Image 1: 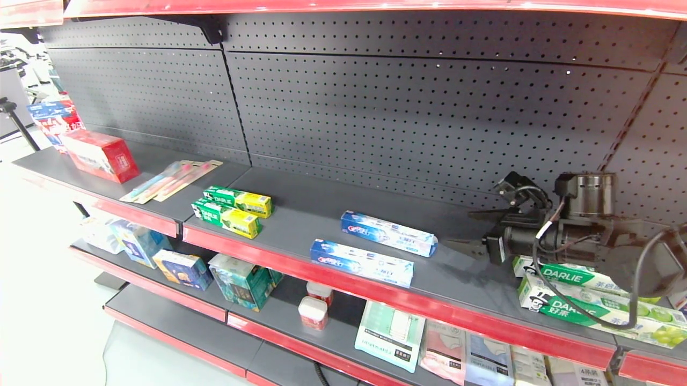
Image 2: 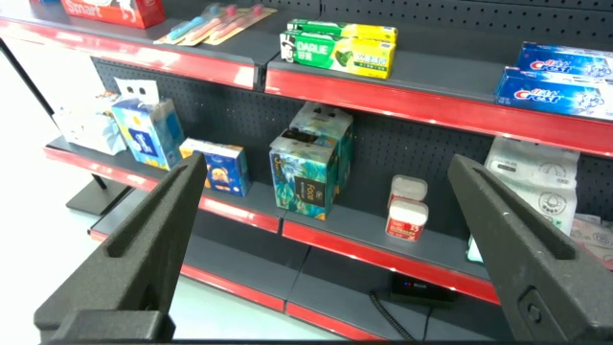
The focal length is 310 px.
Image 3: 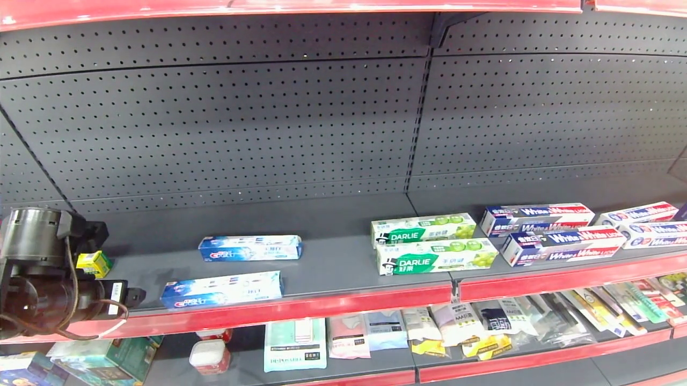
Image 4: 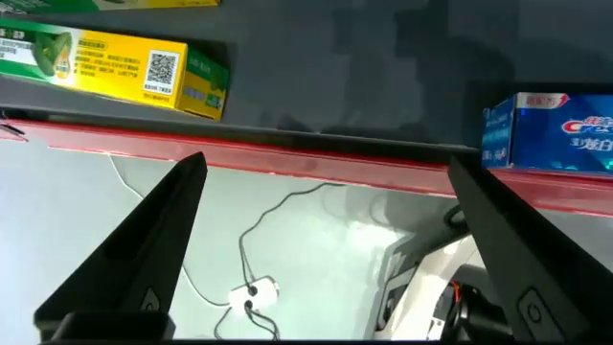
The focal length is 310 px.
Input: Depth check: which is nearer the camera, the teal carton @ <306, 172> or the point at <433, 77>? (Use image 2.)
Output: the point at <433, 77>
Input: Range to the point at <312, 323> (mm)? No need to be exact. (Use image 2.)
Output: 945mm
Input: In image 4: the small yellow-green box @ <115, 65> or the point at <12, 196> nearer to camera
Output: the small yellow-green box @ <115, 65>
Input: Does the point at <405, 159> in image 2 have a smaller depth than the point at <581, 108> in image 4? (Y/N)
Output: N
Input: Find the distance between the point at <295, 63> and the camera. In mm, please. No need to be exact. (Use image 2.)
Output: 514mm
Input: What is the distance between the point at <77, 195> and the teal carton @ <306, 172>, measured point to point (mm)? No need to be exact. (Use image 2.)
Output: 1209mm
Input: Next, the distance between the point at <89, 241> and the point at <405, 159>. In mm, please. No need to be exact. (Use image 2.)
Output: 1202mm
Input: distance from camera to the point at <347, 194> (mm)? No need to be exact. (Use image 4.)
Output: 1023mm
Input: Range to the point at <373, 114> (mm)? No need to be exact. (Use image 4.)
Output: 182mm
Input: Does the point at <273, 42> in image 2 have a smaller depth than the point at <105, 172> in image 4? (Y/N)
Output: Y
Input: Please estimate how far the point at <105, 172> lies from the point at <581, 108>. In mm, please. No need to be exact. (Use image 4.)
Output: 1321mm
